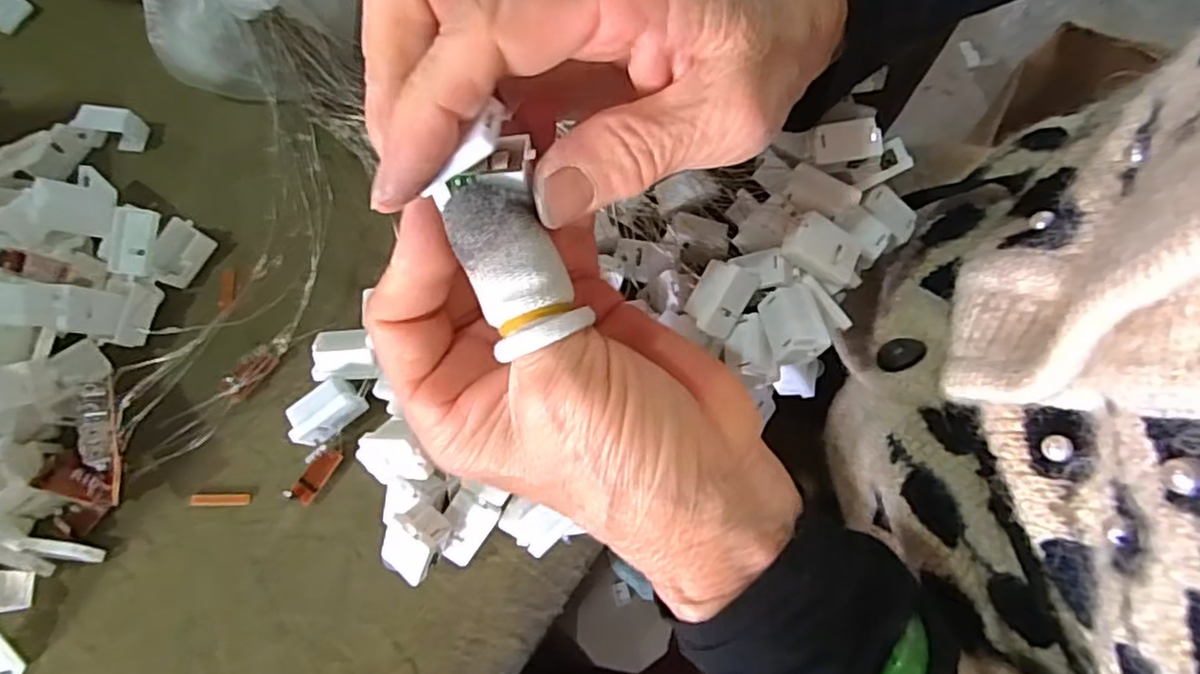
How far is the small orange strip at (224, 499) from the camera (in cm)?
25.5
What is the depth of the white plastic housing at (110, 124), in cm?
30.4
